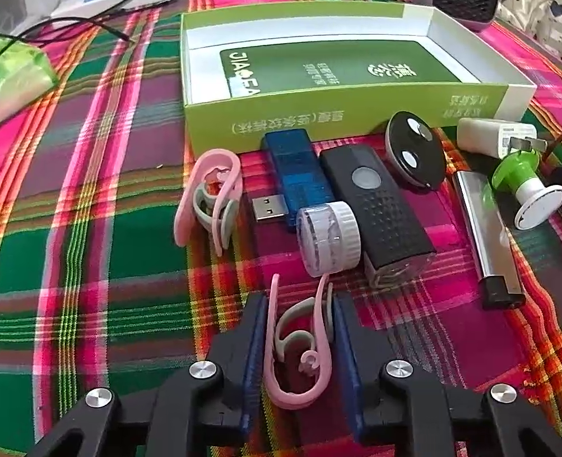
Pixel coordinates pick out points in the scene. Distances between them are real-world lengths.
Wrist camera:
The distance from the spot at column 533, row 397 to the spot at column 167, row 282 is 16.2 cm.
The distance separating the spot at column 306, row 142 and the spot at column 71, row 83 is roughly 22.2 cm.
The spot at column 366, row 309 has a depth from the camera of 13.0 cm.
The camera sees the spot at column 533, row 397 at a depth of 10.2 cm.
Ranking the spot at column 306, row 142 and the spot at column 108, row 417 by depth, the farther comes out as the spot at column 306, row 142.
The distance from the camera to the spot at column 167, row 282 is 13.7 cm.
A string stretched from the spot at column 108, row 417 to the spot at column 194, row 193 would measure 10.3 cm.
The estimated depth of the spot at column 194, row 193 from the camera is 14.7 cm.
